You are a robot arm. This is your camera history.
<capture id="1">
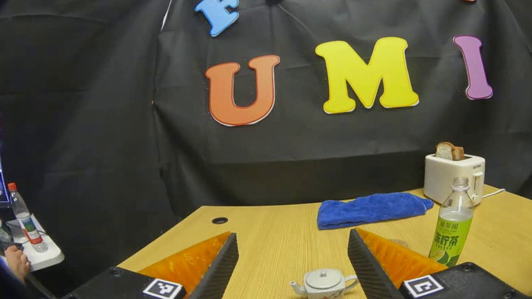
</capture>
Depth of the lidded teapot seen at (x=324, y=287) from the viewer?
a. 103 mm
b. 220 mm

b

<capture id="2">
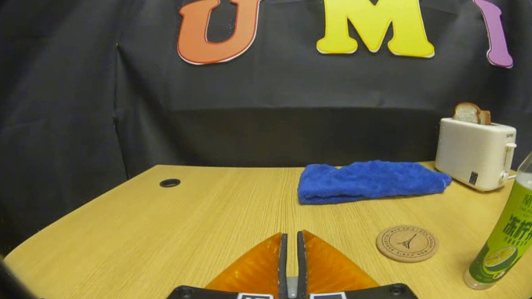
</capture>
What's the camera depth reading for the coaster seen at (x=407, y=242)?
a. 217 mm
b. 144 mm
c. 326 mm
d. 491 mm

a

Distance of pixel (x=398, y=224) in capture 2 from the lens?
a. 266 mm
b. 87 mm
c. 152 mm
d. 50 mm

a

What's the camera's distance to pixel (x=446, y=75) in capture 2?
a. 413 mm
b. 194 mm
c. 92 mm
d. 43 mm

a

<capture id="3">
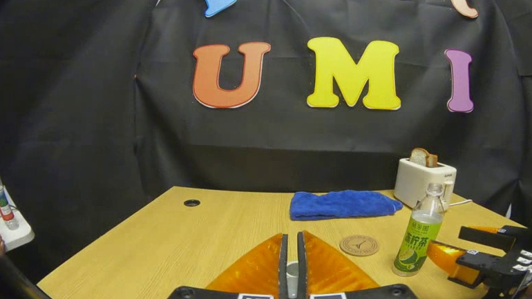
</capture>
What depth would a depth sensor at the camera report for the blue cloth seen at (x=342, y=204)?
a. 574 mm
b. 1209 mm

a

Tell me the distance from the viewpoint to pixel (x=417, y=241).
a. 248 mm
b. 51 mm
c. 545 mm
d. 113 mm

a

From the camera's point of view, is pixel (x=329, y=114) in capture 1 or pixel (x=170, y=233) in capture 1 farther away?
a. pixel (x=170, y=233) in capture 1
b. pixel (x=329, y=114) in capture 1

b

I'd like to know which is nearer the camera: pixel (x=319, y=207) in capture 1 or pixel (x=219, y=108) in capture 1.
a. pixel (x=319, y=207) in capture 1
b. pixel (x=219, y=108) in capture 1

a

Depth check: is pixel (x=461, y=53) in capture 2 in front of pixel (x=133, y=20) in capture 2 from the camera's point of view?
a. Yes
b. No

a

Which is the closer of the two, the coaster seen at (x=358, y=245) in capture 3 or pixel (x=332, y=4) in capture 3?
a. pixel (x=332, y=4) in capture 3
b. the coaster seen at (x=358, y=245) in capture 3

b

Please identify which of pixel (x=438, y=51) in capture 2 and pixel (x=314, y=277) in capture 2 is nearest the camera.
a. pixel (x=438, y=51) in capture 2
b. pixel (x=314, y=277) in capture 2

b

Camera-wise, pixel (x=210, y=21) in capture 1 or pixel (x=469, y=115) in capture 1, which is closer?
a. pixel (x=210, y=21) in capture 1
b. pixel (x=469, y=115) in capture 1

b

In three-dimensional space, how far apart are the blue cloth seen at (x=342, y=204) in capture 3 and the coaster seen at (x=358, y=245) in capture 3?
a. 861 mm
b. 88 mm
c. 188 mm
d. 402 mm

c

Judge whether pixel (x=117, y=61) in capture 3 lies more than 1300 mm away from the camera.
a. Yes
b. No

b

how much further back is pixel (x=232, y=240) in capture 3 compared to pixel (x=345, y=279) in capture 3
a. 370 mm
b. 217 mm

a

